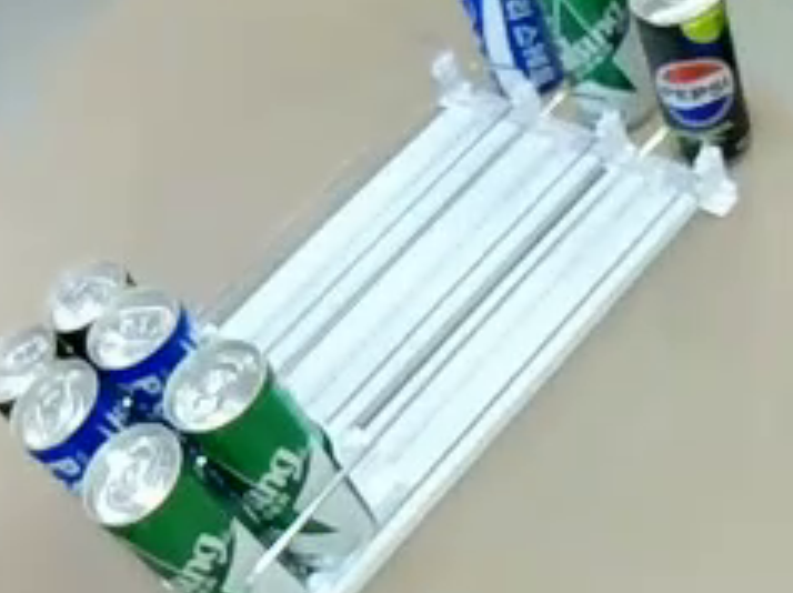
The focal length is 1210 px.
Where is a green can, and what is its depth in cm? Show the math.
Location: (228, 404)
Edge pixels: (230, 483), (312, 420)
Apparent size = √((312 - 230)² + (483 - 420)²) = 103 px
Physical size ≈ 4.8 cm
Distance from the camera = focal length × physical size / apparent size = 1210 × 4.8 / 103 = 56.4 cm
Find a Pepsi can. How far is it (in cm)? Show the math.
Location: (681, 11)
Edge pixels: (654, 73), (735, 55)
Apparent size = √((735 - 654)² + (73 - 55)²) = 83 px
Physical size ≈ 4.8 cm
Distance from the camera = focal length × physical size / apparent size = 1210 × 4.8 / 83 = 70.0 cm
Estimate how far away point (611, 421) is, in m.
0.63
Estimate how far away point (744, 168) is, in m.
0.71
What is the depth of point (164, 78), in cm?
97.0
